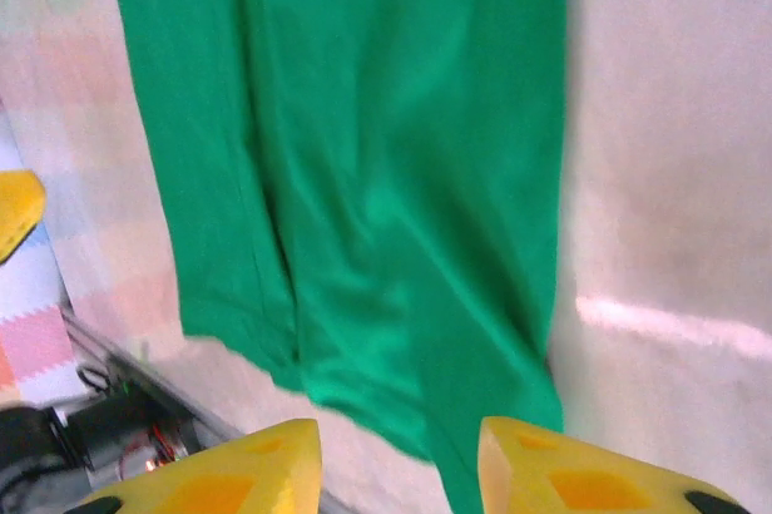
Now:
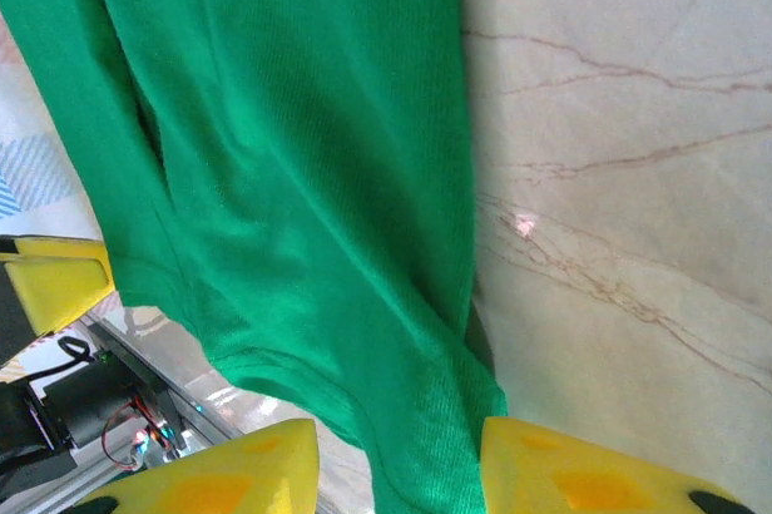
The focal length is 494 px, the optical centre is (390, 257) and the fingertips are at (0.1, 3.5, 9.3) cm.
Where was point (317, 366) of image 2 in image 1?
[398, 390]
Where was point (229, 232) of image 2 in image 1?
[345, 282]
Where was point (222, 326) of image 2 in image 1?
[318, 355]
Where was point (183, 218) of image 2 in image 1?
[304, 267]
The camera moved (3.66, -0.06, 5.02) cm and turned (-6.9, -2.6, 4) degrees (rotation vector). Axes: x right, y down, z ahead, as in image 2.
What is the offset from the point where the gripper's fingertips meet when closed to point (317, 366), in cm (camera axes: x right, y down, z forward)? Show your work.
Match in image 1: (398, 390)
Lens distortion: small
Corrected for the turn = (398, 390) rotated by (6.9, 2.6, -4) degrees = (427, 327)
Shift in x = 427 - 317 = 110 px
Pixels from centre = 427 - 390 = 37 px
Depth = (focal length · move right - pixels from centre · move ahead) / shift = (494 · 3.66 - 37 · 5.02) / 110 = (1808.04 - 185.74) / 110 = 1622.3 / 110 = 14.7 cm
Right of the camera = (x - centre x) · depth / focal length = (317 - 390) · 14.7 / 494 = -2.2 cm
Down from the camera = (y - centre y) · depth / focal length = (366 - 257) · 14.7 / 494 = 3.2 cm
Offset = (right, down, depth) - fingertips = (-2.2, 3.2, 14.7) - (0.1, 3.5, 9.3) = (-2.3, -0.3, 5.4) cm
Between the fingers? no
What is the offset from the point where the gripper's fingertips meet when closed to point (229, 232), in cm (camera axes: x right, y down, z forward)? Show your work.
Match in image 1: (345, 282)
Lens distortion: small
Corrected for the turn = (345, 282) rotated by (6.9, 2.6, -4) degrees = (367, 225)
Shift in x = 367 - 229 = 138 px
Pixels from centre = 367 - 390 = -23 px
Depth = (focal length · move right - pixels from centre · move ahead) / shift = (494 · 3.66 - (-23) · 5.02) / 138 = (1808.04 - (-115.46)) / 138 = 1923.5 / 138 = 13.9 cm
Right of the camera = (x - centre x) · depth / focal length = (229 - 390) · 13.9 / 494 = -4.5 cm
Down from the camera = (y - centre y) · depth / focal length = (232 - 257) · 13.9 / 494 = -0.7 cm
Offset = (right, down, depth) - fingertips = (-4.5, -0.7, 13.9) - (0.1, 3.5, 9.3) = (-4.6, -4.2, 4.6) cm
Between the fingers? no
